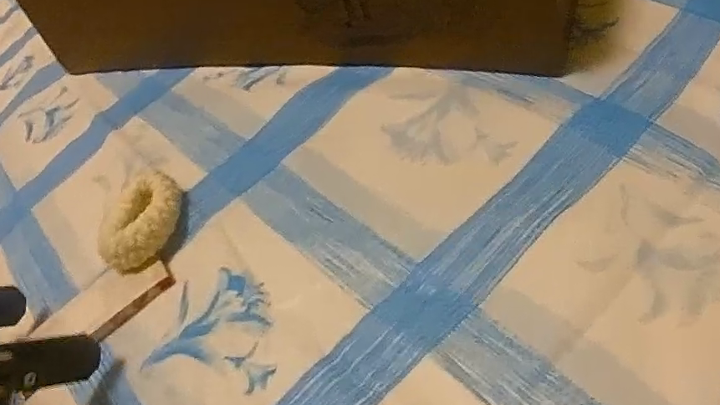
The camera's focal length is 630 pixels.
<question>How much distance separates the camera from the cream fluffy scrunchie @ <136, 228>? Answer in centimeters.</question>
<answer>Close to 25.6 cm.</answer>
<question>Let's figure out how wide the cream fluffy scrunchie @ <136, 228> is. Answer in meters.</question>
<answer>Around 0.047 m, I'd say.</answer>
